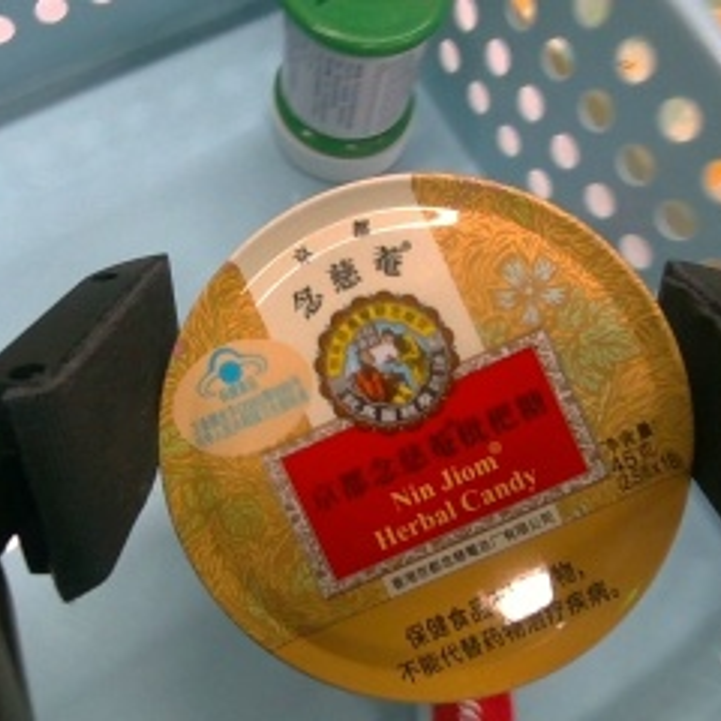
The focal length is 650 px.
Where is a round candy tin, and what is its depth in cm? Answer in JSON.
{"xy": [428, 413], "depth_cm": 7.6}
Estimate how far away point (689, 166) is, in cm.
12.9
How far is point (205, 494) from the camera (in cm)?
7.6
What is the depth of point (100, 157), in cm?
18.5
